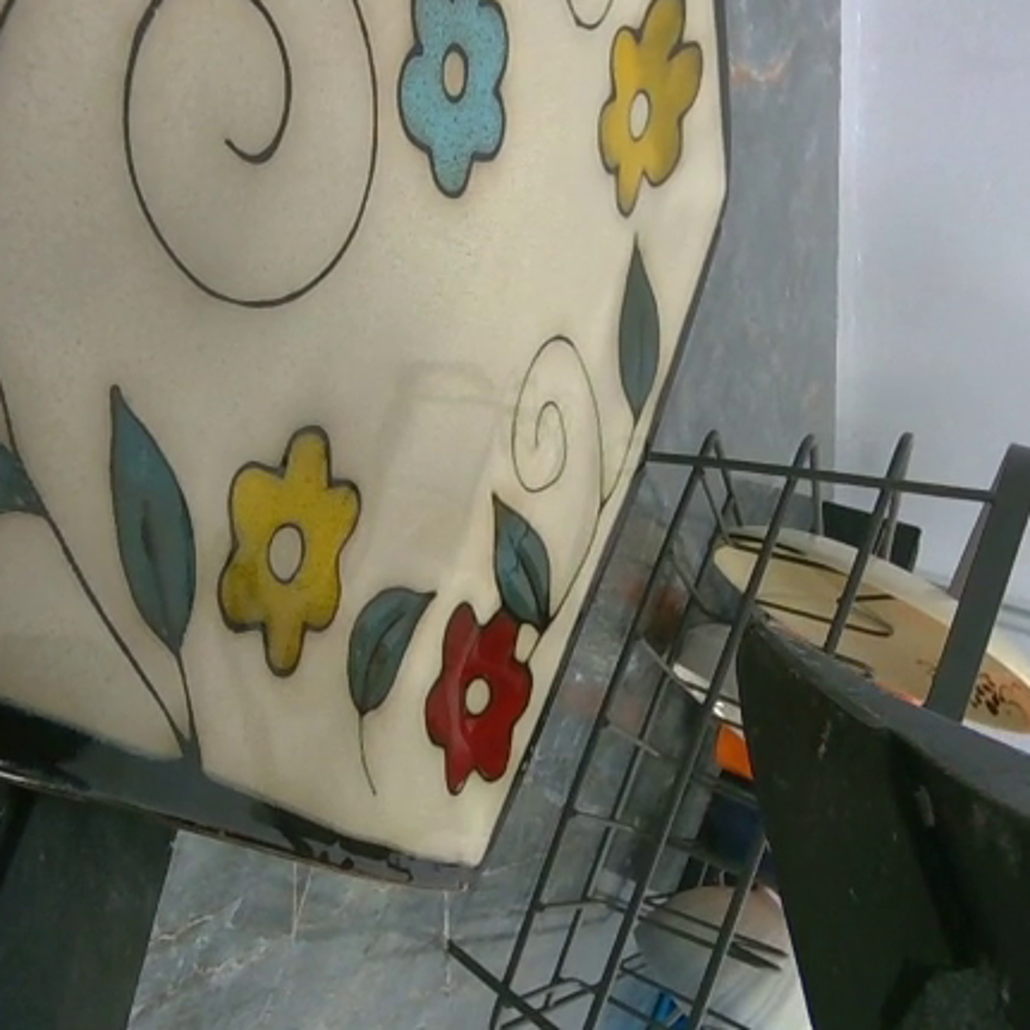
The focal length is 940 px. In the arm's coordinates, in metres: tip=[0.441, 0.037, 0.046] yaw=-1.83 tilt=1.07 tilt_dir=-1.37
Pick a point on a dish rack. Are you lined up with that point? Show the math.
Dish rack: pixel (572, 981)
Going straight down, the gripper lands at: (330, 600)
Offset right in the picture ≈ 0.177 m
Offset up in the picture ≈ -0.320 m
Picture right, in the arm's axes = (cos(yaw), sin(yaw)) = (cos(-1.83), sin(-1.83)) = (-0.256, -0.967)
Picture up, in the arm's axes = (-sin(yaw), cos(yaw)) = (0.967, -0.256)
Move = offset right × picture right + offset up × picture up = 0.177 × (-0.256, -0.967) + (-0.320) × (0.967, -0.256) = (-0.355, -0.089) m
New position = tip + move = (0.441, 0.037) + (-0.355, -0.089) = (0.086, -0.052) m
Distance to move = √((-0.355)² + (-0.089)²) = 0.366 m
Lined up (within 0.02 m)? 0.366 ≥ 0.02, so no
